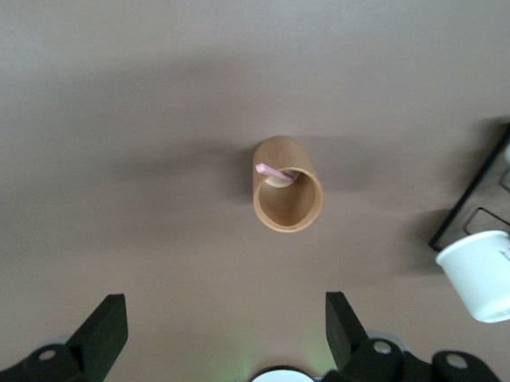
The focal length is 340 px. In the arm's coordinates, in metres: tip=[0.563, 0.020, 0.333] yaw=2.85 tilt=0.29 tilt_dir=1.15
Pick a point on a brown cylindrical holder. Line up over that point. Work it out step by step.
Brown cylindrical holder: at (287, 207)
Spot straight below the gripper: (247, 123)
Gap right in the image ≈ 0.051 m
Gap up in the image ≈ -0.090 m
Image right, in the arm's axes = (cos(yaw), sin(yaw)) = (cos(2.85), sin(2.85)) = (-0.958, 0.287)
Image up, in the arm's axes = (-sin(yaw), cos(yaw)) = (-0.287, -0.958)
Move = gap right · image right + gap up · image up = 0.051 · (-0.958, 0.287) + (-0.090) · (-0.287, -0.958) = (-0.023, 0.101) m
Goal = tip + move = (0.563, 0.020) + (-0.023, 0.101) = (0.540, 0.121) m
Length of the move = √((-0.023)² + 0.101²) = 0.104 m
Lined up before the move (within 0.02 m)? 0.104 ≥ 0.02, so no
